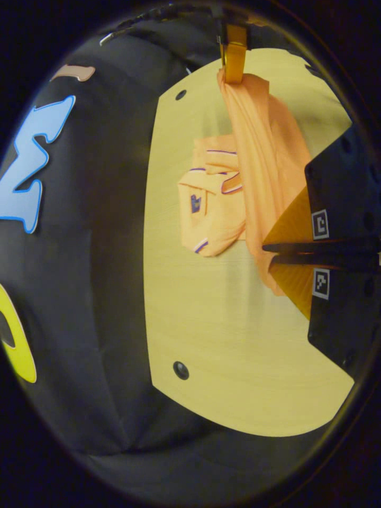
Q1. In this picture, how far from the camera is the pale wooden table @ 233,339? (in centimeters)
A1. 30.0 cm

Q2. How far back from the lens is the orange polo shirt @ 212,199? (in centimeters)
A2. 33.5 cm

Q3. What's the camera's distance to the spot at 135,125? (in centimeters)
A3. 43.0 cm

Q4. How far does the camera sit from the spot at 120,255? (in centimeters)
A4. 41.8 cm

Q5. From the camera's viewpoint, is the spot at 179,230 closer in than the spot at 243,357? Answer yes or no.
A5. No

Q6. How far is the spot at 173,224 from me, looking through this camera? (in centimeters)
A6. 41.9 cm

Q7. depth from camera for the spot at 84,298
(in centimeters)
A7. 32.2 cm

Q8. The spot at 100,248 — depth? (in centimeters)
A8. 36.7 cm

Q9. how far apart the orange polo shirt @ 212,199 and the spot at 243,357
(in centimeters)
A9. 33.7 cm

